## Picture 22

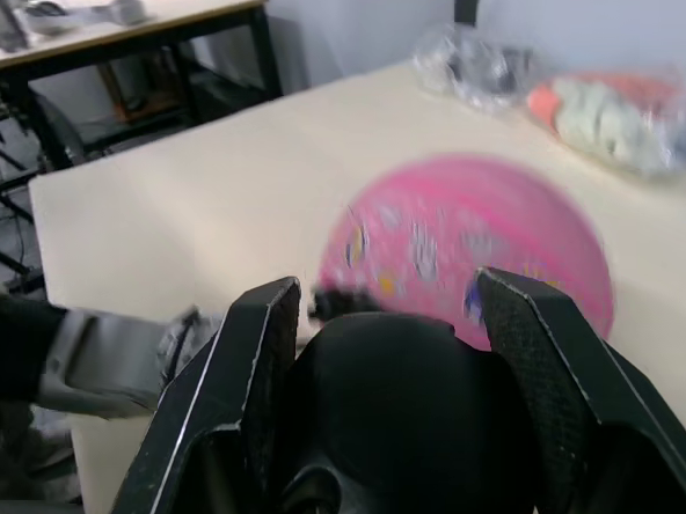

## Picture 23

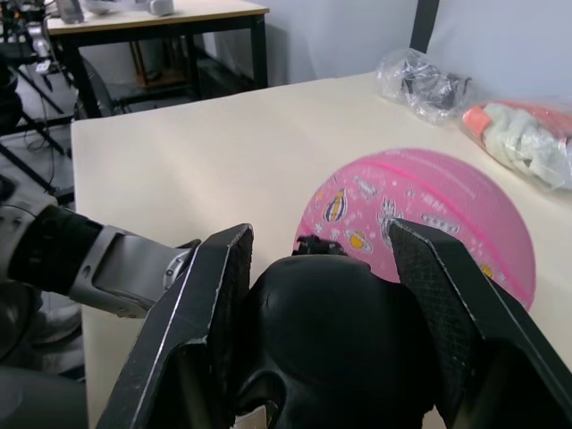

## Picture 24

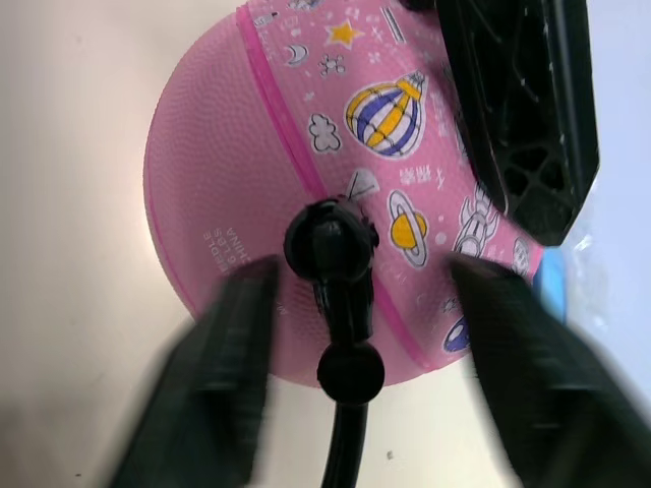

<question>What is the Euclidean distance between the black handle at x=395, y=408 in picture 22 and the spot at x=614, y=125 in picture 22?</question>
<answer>Around 58 centimeters, point to point.</answer>
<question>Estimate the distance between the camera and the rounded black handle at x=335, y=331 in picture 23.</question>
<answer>It's 7 centimeters away.</answer>
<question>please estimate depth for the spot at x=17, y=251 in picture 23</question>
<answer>23 centimeters or so.</answer>
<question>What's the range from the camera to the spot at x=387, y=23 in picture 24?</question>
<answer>11 centimeters.</answer>
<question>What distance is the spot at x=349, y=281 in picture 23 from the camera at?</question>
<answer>Maybe 7 centimeters.</answer>
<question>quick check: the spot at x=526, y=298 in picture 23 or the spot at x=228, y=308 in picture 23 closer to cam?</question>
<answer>That's the spot at x=228, y=308 in picture 23.</answer>
